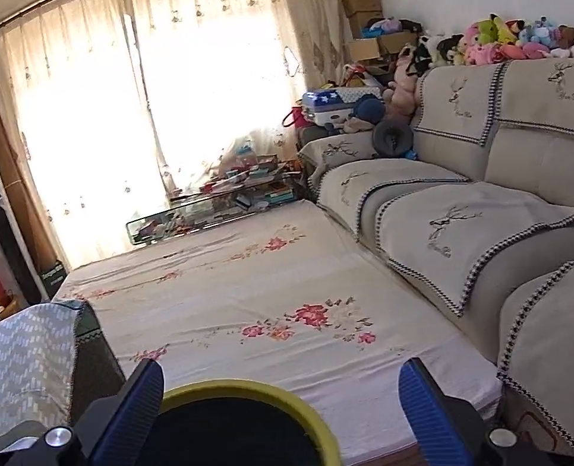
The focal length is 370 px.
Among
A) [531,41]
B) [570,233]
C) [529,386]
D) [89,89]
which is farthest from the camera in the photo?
[89,89]

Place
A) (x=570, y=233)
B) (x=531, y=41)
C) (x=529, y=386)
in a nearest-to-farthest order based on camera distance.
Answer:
(x=529, y=386)
(x=570, y=233)
(x=531, y=41)

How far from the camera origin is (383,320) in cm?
111.5

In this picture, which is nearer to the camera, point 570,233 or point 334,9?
point 570,233

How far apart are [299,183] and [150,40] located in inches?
61.89

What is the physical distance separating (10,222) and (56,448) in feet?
8.66

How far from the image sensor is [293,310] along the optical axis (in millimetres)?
1282

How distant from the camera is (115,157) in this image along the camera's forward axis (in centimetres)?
253.7

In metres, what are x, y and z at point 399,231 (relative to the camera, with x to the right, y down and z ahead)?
(0.385, -0.009, 1.217)

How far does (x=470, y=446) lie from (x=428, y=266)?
104.0 centimetres

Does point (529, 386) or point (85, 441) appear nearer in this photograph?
point (85, 441)

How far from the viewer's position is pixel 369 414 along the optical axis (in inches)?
30.66

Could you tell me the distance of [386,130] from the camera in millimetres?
2020

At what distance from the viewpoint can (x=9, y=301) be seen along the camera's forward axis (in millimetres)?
1959

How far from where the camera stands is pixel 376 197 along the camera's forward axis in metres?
1.48

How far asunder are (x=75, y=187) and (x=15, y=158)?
60.4cm

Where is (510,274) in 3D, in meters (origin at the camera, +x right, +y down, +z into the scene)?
(0.537, 0.087, 0.759)

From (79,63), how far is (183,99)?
89.3 cm

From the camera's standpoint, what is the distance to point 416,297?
1.19 meters

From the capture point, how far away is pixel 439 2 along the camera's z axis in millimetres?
1770

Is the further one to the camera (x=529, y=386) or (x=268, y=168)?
(x=268, y=168)

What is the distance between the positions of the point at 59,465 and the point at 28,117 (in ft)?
10.19

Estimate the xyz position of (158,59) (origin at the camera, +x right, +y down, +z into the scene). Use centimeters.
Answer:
(-93.1, -131.3, 238.4)
